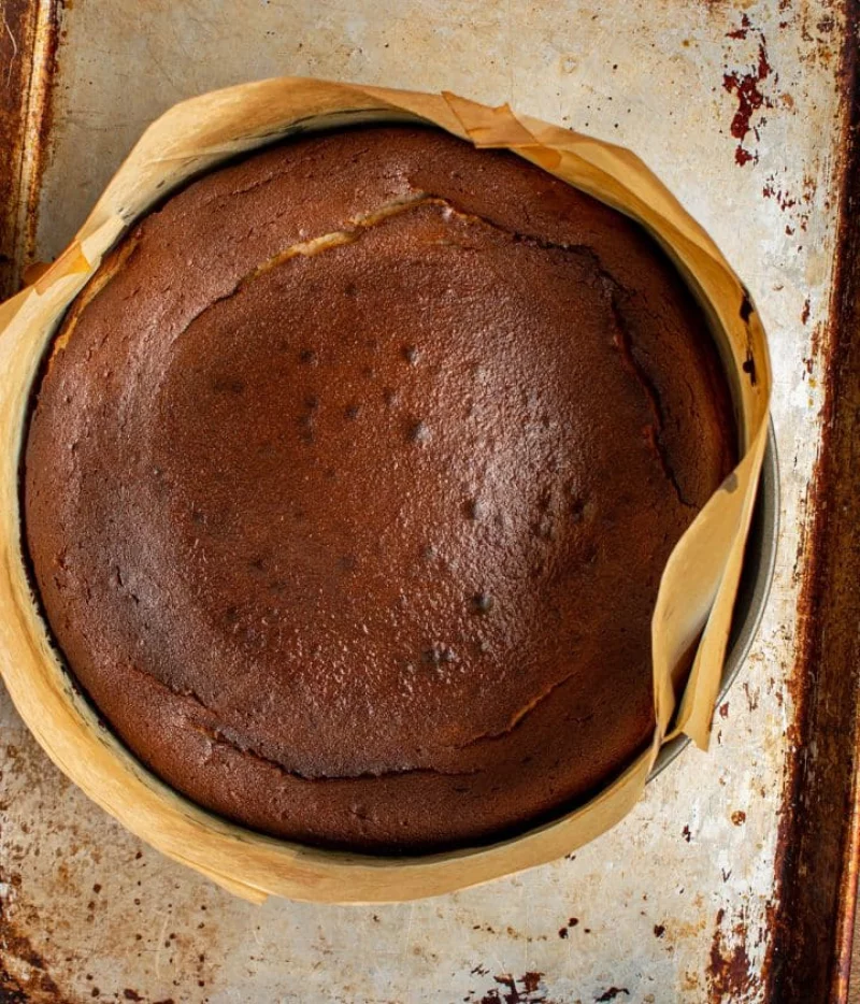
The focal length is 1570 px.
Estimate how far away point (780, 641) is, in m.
0.558
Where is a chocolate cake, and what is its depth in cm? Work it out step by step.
Pixel: (373, 486)
Endpoints: (287, 835), (459, 142)
Apparent span = sqrt((459 - 287)^2 + (835 - 142)^2) = 714 px
Physical span ≈ 22.0 cm
Depth = focal length * physical span / apparent span = 1570 * 22.0 / 714 = 48.4 cm
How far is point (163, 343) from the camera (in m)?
0.487
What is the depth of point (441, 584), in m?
0.478
